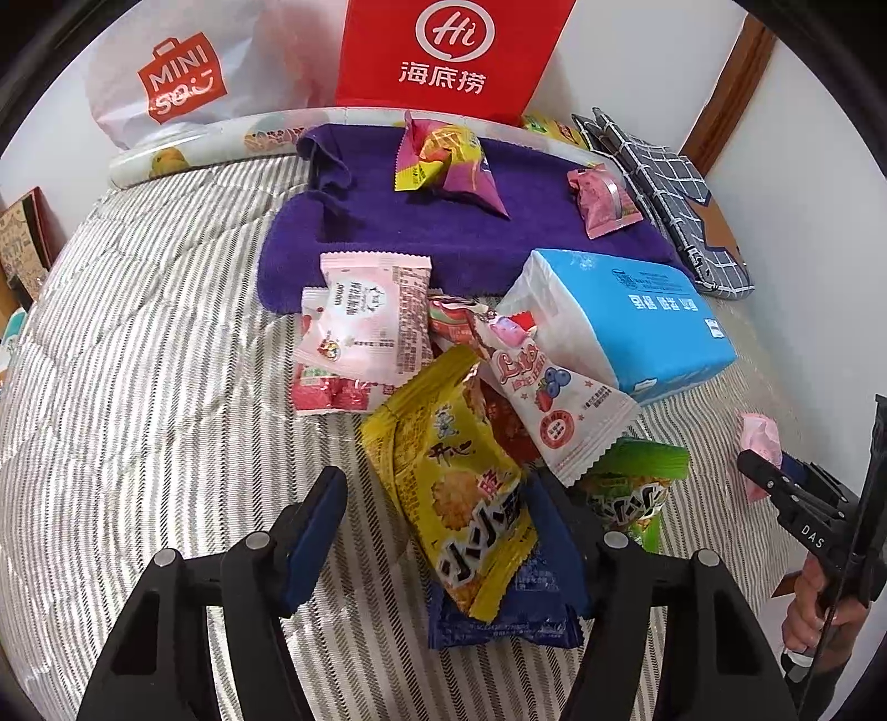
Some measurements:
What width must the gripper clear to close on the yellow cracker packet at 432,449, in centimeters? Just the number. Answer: 4.1
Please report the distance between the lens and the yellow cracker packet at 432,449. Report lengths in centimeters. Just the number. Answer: 10.2
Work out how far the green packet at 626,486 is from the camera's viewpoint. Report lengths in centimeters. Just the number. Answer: 12.0
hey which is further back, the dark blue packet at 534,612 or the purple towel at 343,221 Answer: purple towel
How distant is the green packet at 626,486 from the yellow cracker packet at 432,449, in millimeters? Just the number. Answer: 84
